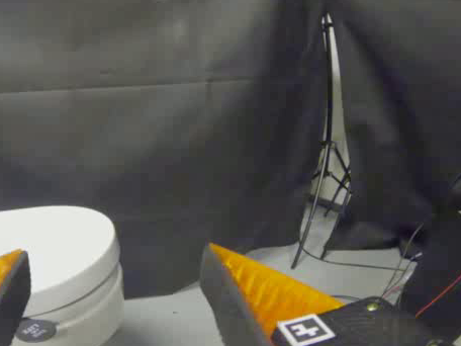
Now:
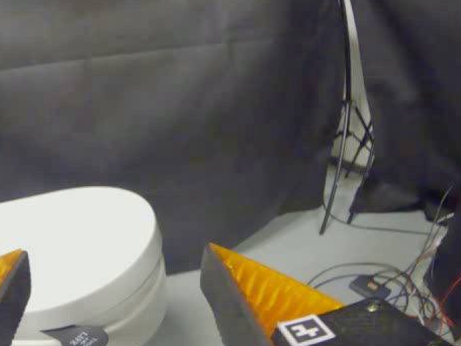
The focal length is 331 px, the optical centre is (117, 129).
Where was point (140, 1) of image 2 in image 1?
[128, 37]
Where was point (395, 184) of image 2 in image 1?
[371, 222]
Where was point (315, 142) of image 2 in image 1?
[293, 180]
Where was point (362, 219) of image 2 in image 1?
[335, 255]
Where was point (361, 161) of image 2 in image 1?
[339, 200]
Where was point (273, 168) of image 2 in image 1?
[246, 202]
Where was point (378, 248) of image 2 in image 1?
[349, 281]
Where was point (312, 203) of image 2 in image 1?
[288, 239]
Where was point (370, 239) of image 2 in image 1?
[342, 273]
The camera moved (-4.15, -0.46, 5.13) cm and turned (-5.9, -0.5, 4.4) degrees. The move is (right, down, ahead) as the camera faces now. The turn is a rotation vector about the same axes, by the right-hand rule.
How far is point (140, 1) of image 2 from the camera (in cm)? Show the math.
Same point in image 1: (128, 37)
Lens distortion: too large to triangulate
Depth by eye: about 72.2 cm
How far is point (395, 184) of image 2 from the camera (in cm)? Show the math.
Same point in image 1: (371, 222)
Lens distortion: too large to triangulate
Depth by eye: about 82.5 cm
